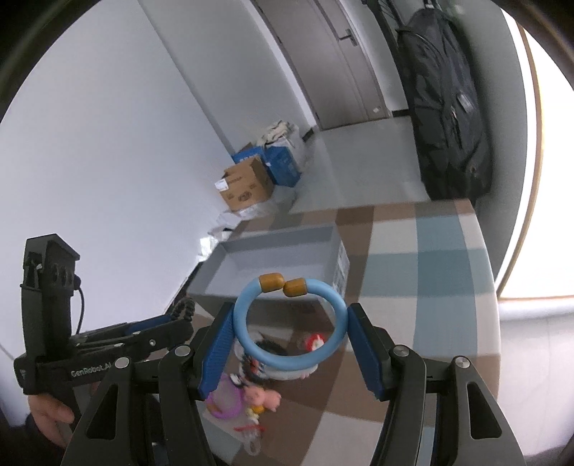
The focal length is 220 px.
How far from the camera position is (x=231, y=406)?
184 millimetres

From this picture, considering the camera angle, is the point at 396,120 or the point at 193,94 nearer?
the point at 193,94

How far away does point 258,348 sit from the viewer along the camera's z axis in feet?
0.336

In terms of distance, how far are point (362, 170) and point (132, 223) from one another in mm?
1330

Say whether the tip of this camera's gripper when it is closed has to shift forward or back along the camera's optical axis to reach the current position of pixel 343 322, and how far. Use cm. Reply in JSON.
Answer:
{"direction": "back", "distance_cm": 2.1}

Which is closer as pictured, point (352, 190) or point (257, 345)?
point (257, 345)

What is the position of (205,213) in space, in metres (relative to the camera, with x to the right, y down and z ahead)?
(-0.506, -0.206, 1.186)

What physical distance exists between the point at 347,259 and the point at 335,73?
2.384 meters

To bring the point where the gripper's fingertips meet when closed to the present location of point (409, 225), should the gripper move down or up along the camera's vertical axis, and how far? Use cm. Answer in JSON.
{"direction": "up", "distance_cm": 6.8}

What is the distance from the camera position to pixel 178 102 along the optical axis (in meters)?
0.943

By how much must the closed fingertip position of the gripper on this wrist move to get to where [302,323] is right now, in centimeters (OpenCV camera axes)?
(0.8, 3.8, 8.3)

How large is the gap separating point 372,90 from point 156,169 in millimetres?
2108

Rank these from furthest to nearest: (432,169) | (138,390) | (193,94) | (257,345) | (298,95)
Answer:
(298,95) > (193,94) > (432,169) > (257,345) > (138,390)

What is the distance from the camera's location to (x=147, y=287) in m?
0.901

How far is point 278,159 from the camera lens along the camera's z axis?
133.2cm

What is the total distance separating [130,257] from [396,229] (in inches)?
41.66

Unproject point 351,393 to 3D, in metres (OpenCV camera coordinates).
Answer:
(0.049, 0.124, 0.156)

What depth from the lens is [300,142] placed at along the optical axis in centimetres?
153.0

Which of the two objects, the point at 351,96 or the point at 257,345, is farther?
the point at 351,96

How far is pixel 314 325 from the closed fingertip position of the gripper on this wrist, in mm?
89

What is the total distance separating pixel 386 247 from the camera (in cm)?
25.8

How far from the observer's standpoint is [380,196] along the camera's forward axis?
102.7 centimetres

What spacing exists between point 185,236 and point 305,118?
1.957m

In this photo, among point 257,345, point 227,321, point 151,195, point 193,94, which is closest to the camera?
point 227,321

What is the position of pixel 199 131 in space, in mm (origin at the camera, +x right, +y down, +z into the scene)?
(-561, -706, 1103)

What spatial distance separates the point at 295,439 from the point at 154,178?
1.162m

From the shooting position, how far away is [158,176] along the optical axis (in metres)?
0.929
